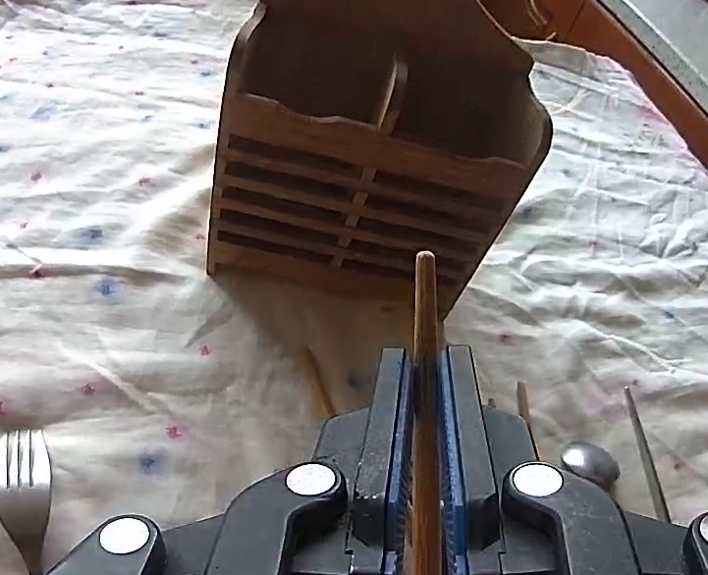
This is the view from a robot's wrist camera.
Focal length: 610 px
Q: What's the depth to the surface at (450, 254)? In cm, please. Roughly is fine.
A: 31 centimeters
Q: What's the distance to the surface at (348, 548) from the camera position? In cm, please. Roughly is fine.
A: 7 centimeters
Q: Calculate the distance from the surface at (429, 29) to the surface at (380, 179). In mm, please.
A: 80 millimeters
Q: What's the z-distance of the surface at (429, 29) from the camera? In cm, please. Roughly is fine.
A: 28 centimeters
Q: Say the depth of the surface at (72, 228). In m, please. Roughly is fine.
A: 0.32 meters
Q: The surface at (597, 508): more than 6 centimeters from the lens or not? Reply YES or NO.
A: YES
